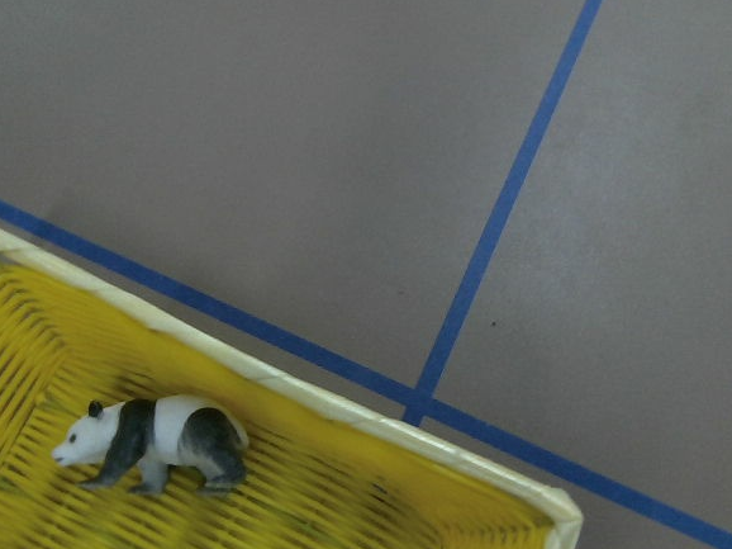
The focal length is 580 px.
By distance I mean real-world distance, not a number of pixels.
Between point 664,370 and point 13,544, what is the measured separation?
1.121 feet

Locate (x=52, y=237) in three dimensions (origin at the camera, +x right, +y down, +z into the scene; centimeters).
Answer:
(-18.1, -2.1, 34.1)

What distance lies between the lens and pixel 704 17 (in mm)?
391

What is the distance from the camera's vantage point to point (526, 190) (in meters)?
0.350

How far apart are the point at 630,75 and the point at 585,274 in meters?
0.144

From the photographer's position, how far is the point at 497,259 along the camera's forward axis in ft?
1.105

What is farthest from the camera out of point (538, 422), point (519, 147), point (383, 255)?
point (519, 147)

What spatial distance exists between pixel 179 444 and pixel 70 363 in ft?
0.280

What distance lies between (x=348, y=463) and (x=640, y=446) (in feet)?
0.506

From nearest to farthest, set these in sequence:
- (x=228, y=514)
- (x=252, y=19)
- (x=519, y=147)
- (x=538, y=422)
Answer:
(x=228, y=514), (x=538, y=422), (x=519, y=147), (x=252, y=19)

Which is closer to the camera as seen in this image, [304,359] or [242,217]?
[304,359]

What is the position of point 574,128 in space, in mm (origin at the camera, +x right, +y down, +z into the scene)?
(131, -91, 364)

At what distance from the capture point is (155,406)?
27.6 cm

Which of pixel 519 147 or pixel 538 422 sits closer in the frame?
pixel 538 422

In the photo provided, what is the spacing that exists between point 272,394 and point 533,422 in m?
0.143

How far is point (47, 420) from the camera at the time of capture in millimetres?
298

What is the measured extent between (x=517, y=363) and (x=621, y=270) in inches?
3.30

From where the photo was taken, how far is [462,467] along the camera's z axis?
229 millimetres

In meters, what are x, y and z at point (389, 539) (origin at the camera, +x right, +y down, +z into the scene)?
(0.011, 0.126, 0.279)

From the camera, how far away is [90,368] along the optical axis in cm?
30.5

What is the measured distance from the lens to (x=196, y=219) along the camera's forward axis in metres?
0.345

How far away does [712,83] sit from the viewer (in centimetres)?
37.4

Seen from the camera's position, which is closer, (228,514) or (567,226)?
(228,514)
